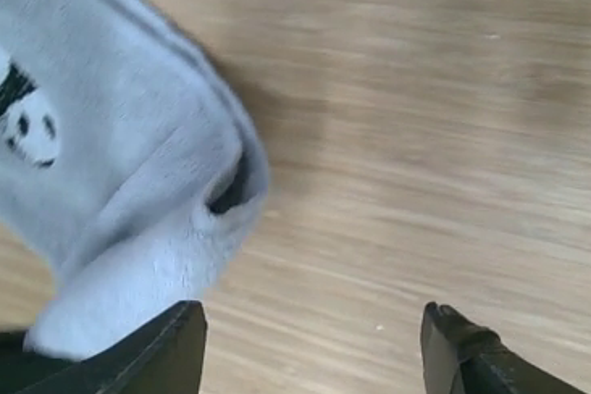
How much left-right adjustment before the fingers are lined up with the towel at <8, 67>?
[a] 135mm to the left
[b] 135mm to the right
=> a
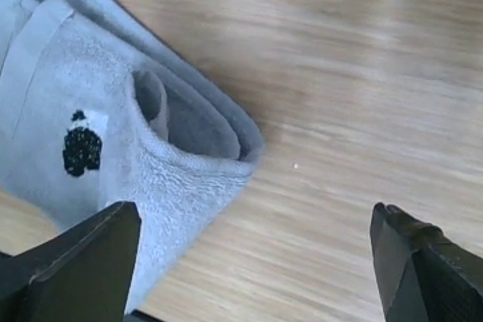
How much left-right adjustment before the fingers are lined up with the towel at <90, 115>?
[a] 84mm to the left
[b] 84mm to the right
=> a
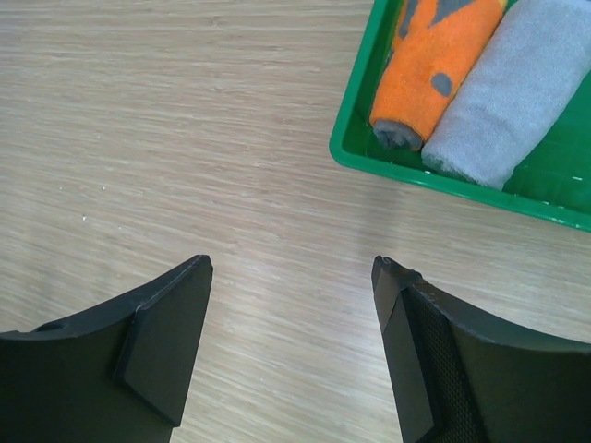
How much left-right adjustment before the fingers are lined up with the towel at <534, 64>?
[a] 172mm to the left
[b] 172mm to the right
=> b
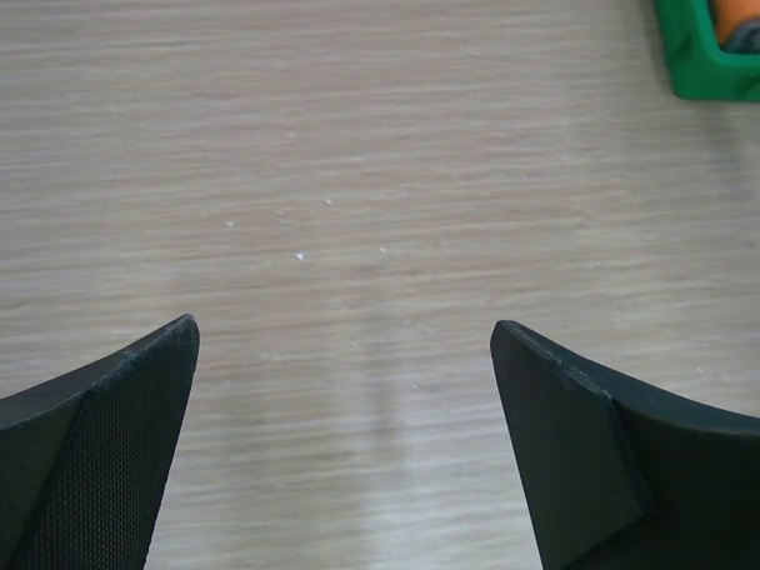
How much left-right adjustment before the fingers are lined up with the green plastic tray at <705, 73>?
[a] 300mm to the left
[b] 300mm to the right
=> b
